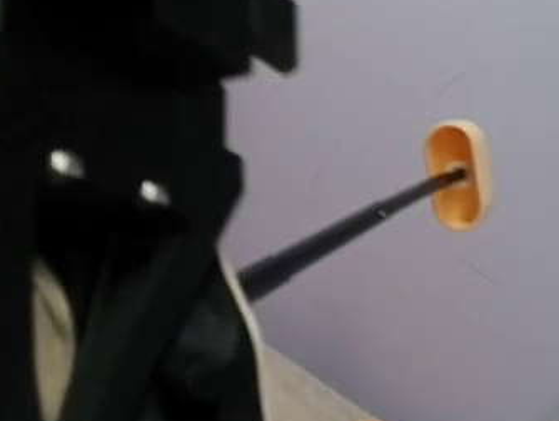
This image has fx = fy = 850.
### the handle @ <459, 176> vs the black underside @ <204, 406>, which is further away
the handle

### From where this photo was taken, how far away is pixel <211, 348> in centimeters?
around 15.2 centimeters

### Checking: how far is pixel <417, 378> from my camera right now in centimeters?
around 91.5 centimeters

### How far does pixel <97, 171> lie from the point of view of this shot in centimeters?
around 12.7 centimeters

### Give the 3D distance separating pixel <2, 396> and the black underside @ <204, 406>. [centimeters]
around 4.4 centimeters

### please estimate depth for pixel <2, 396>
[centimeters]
around 11.8 centimeters

